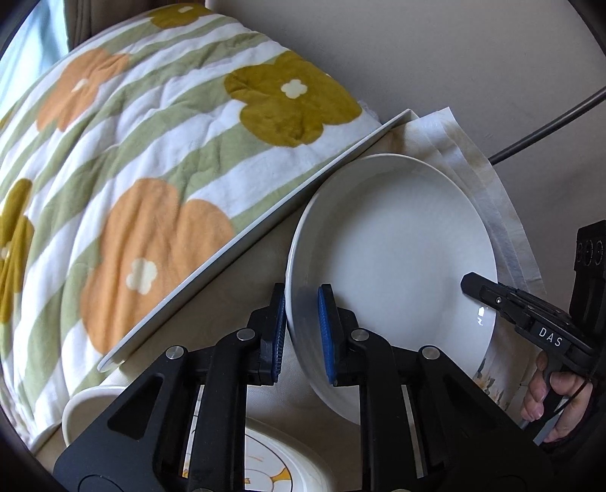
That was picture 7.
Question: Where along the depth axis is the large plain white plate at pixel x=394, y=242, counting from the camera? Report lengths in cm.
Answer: about 15.7 cm

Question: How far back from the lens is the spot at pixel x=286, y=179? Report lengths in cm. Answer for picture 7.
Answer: about 35.5 cm

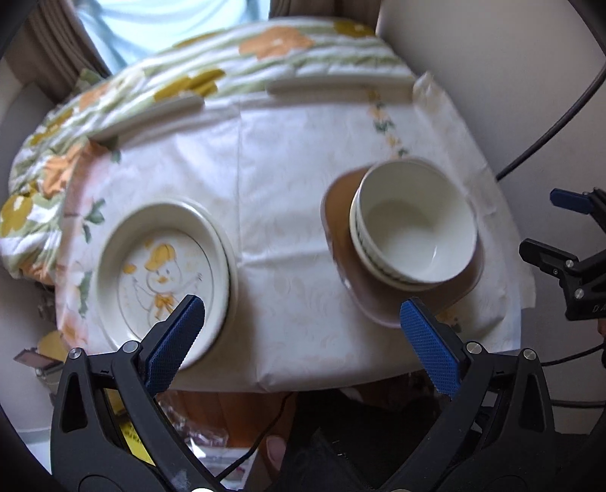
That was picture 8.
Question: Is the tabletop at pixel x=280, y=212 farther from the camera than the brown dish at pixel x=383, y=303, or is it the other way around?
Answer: the tabletop

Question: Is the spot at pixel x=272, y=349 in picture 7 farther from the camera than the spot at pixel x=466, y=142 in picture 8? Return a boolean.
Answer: false

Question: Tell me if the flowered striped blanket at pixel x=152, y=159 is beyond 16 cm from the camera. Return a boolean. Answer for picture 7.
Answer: true

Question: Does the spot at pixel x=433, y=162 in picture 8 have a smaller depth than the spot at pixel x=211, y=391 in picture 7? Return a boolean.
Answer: false

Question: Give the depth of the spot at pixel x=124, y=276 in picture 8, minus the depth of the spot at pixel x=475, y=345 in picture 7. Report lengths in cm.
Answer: 8.1 cm

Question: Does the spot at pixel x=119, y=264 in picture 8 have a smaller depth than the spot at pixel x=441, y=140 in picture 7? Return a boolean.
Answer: false

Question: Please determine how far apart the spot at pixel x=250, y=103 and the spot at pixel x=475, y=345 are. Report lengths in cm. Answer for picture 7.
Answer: about 47.1 cm

